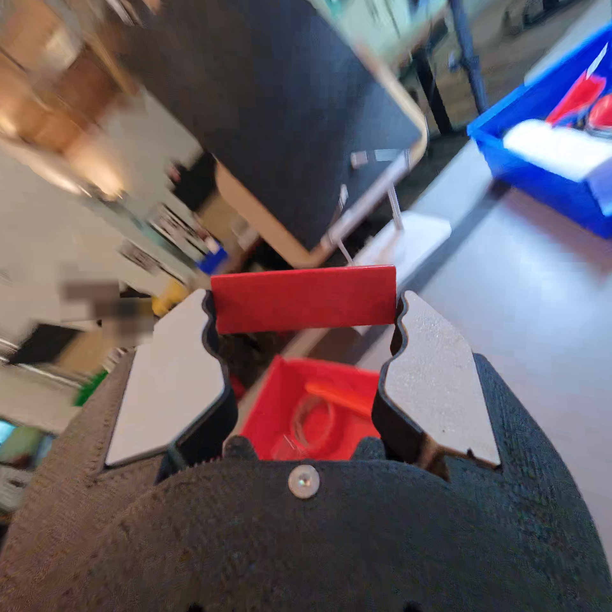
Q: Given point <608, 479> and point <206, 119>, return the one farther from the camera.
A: point <206, 119>
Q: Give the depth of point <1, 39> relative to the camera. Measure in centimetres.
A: 272.0
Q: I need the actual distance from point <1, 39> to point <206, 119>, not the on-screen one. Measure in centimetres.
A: 457.3
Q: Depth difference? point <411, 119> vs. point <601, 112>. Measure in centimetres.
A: 12.6
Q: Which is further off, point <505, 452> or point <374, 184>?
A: point <374, 184>
